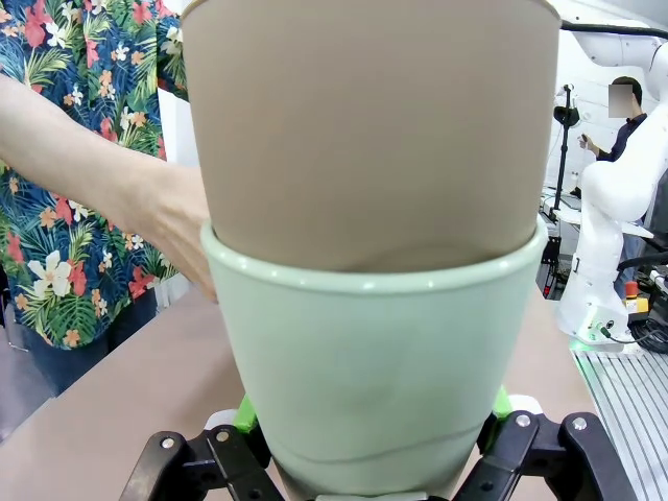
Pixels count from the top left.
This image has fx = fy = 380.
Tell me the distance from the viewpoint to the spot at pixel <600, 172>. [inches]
25.4 in
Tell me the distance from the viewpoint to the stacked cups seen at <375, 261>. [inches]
2.5 in
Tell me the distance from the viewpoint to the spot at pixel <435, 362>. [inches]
2.7 in
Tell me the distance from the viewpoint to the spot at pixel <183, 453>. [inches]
3.3 in
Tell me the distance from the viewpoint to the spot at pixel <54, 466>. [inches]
9.5 in
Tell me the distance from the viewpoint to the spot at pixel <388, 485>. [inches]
3.4 in
